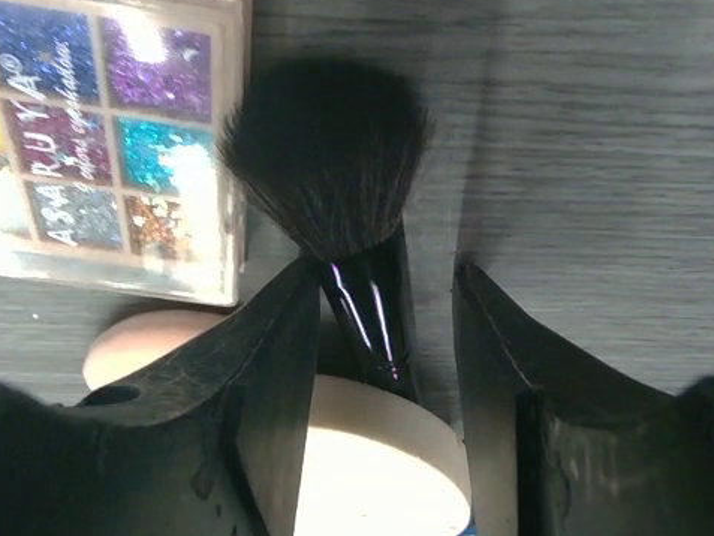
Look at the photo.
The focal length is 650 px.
**If this photo were flipped top-to-bottom, on which side of centre would the nude palette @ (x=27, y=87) be: left or right?**
left

**In standard image coordinates, is the x value of the nude palette less than half the image width?**
yes

